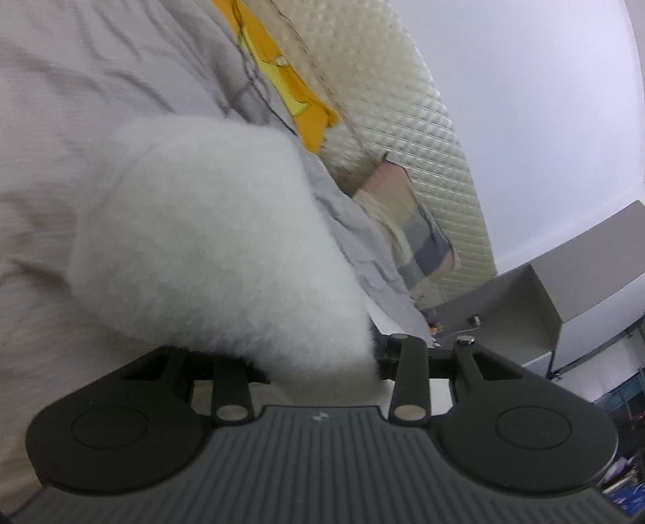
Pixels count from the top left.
1. camera distance: point (455, 252) less than point (468, 122)? (yes/no)
No
2. camera distance: point (524, 218) less than point (419, 425)? (yes/no)
No
3. camera distance: point (373, 108) less than point (429, 181)? (yes/no)
Yes
